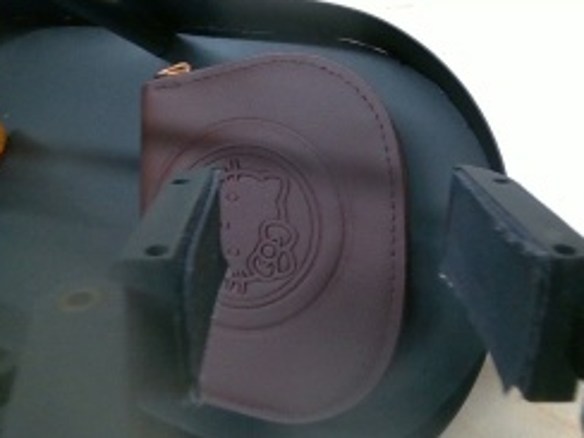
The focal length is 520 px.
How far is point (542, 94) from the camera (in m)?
0.163
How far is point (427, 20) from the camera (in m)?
0.181
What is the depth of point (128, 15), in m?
0.193
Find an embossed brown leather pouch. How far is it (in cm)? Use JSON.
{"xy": [276, 118], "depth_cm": 16.0}
